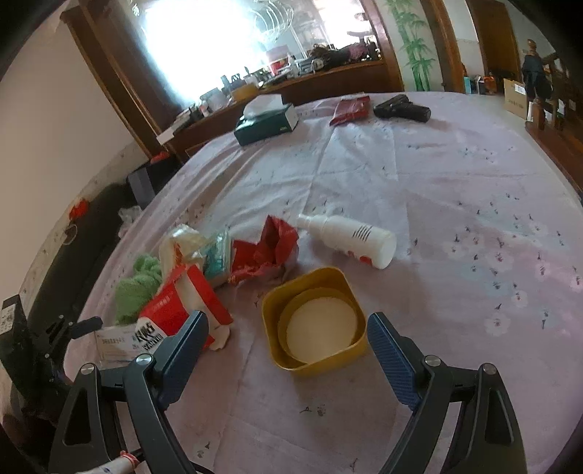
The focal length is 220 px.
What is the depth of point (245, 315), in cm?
18.8
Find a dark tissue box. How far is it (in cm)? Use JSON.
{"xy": [263, 121], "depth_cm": 45.0}
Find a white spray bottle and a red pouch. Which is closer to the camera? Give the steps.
White spray bottle: pixel (349, 237), depth ≈ 16.5 cm
Red pouch: pixel (349, 106), depth ≈ 41.1 cm
Depths: 16.5 < 41.1
Closer: white spray bottle
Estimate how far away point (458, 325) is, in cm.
10.9
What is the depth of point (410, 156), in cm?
24.0
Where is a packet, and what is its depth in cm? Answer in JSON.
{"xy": [175, 310], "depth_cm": 16.2}
